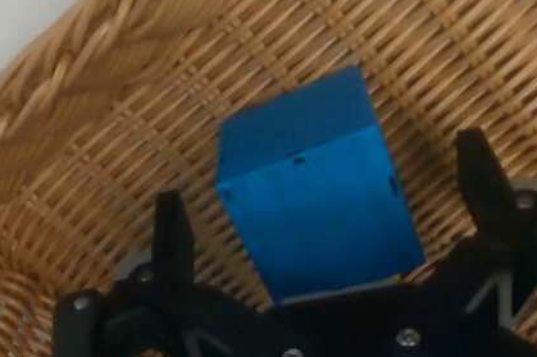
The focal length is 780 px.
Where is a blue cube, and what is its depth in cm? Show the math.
Location: (317, 191)
Opposite edges: (232, 222), (394, 165)
Span in the image = √((394 - 232)² + (222 - 165)²) = 172 px
True span ≈ 4.9 cm
Distance = focal length · true span / span in the image = 780 · 4.9 / 172 = 22.2 cm
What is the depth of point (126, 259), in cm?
30.1
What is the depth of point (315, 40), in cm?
25.0
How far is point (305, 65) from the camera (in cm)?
25.5
